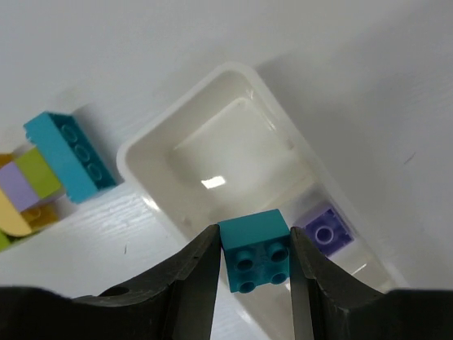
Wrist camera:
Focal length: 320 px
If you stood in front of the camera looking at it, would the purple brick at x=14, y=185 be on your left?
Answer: No
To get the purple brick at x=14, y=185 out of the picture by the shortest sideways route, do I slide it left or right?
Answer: Left
